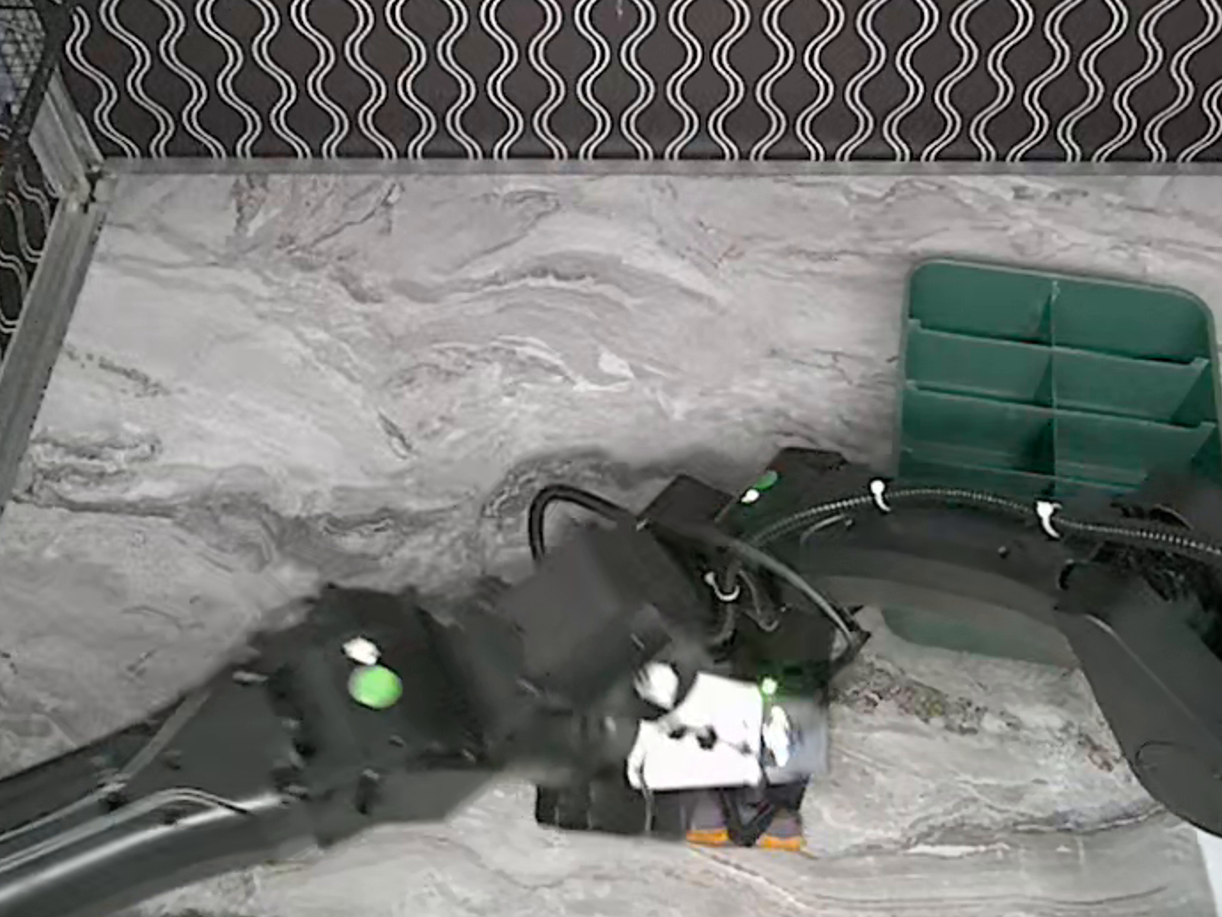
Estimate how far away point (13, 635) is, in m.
0.946
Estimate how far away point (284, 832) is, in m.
0.458
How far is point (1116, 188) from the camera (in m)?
1.220
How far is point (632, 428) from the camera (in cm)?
106.0
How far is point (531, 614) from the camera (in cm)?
52.7
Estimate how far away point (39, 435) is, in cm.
105.4
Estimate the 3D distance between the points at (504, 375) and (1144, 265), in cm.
56.8
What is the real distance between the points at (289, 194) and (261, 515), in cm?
34.1
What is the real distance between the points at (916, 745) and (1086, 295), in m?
0.377
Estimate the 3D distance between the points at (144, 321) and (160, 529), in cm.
20.8
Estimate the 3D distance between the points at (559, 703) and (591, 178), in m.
0.763
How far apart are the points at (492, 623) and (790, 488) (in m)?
0.231
